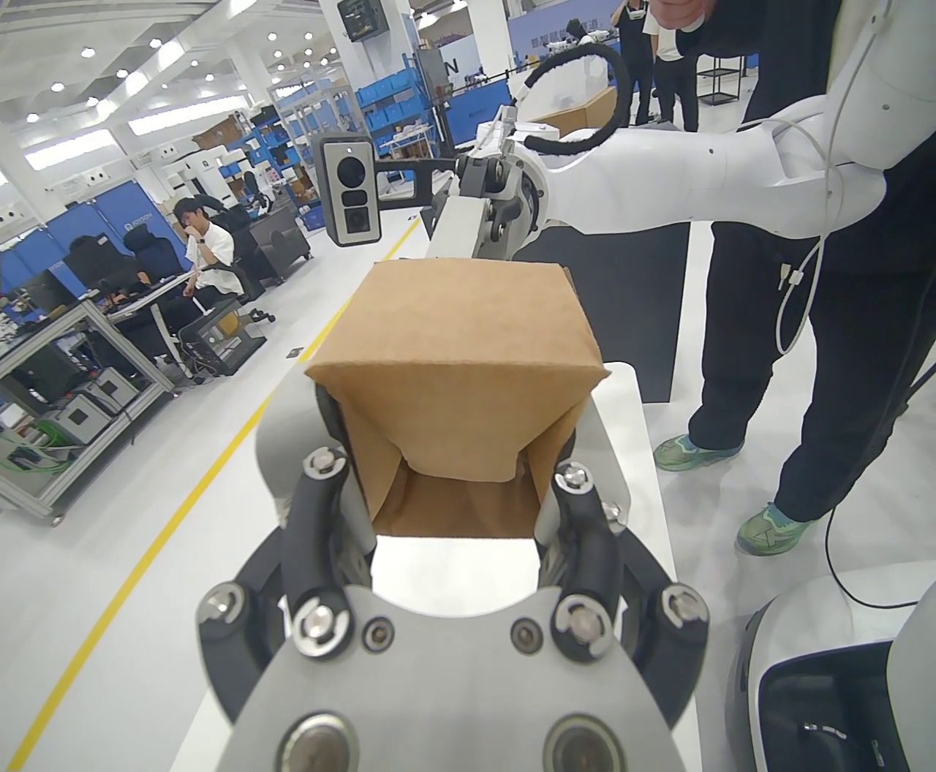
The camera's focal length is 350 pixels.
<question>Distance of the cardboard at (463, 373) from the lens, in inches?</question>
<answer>3.7 in</answer>
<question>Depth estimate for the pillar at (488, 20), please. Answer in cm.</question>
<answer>519.0 cm</answer>
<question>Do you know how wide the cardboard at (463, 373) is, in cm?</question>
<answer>7.3 cm</answer>
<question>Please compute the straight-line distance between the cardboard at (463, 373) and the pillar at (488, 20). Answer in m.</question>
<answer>7.821 m</answer>
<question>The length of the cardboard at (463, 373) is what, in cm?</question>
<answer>10.7 cm</answer>
